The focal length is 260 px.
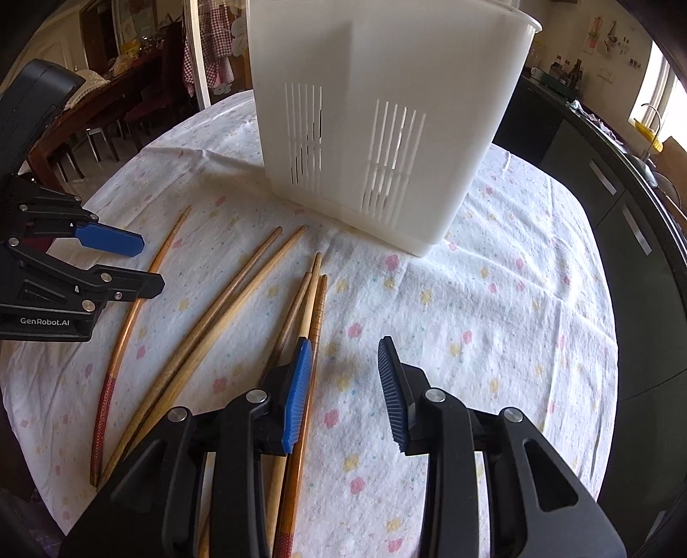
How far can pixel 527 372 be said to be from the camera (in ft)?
0.434

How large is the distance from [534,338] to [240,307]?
0.192 metres

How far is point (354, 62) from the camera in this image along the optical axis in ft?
0.281

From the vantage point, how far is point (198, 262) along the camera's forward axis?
0.528 feet

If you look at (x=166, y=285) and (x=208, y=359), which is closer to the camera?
(x=208, y=359)

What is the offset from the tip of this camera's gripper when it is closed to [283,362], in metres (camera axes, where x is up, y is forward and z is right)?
(-0.005, 0.002, -0.031)

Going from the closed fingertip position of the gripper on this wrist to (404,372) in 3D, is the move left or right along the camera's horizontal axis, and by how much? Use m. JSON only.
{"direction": "right", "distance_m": 0.022}

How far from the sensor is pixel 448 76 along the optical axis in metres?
0.073

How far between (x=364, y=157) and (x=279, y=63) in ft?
0.233

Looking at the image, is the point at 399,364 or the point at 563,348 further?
the point at 563,348

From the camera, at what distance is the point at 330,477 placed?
0.102 meters

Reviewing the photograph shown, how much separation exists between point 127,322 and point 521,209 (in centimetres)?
34.8

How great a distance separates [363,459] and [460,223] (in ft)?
0.588

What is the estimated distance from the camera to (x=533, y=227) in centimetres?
20.3

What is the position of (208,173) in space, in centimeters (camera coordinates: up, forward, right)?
(10.4, 21.2, -12.5)

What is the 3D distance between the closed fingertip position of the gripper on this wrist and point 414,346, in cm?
4.0

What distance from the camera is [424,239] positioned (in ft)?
0.503

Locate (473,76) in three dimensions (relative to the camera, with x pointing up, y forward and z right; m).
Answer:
(0.079, 0.068, 0.050)

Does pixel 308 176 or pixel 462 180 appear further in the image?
pixel 308 176

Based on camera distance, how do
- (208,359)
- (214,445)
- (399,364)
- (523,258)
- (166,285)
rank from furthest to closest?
(523,258) → (166,285) → (208,359) → (399,364) → (214,445)

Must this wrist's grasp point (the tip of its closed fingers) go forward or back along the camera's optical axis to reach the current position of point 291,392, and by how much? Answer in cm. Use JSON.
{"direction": "back", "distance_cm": 4.6}

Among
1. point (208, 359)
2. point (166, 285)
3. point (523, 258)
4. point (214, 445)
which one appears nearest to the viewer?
point (214, 445)

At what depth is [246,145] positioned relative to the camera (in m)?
0.241

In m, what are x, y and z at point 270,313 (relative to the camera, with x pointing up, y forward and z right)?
(-0.017, 0.145, -0.040)

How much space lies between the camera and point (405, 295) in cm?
15.6

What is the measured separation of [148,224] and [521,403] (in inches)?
12.00
